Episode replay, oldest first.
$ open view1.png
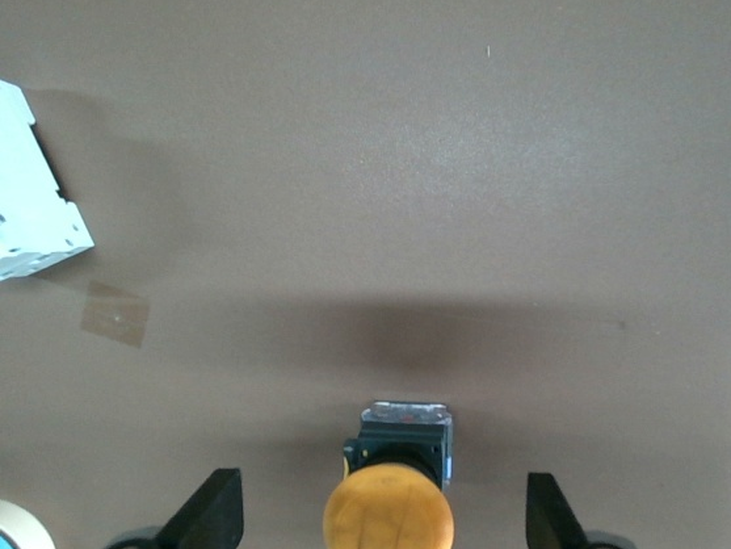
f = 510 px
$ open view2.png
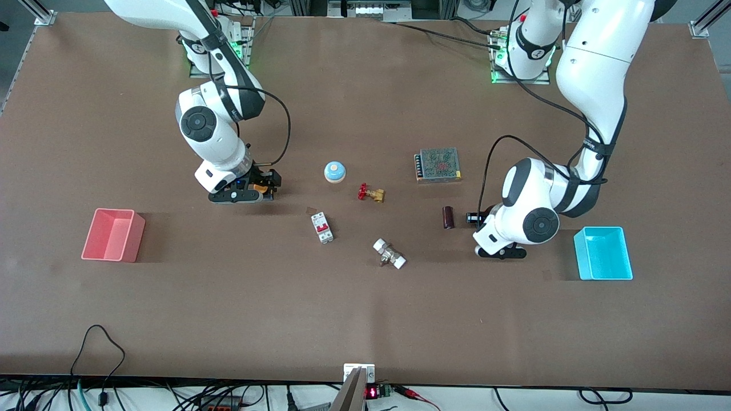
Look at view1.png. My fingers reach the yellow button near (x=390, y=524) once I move 0 centimetres right, 0 centimetres down and 2 centimetres back.
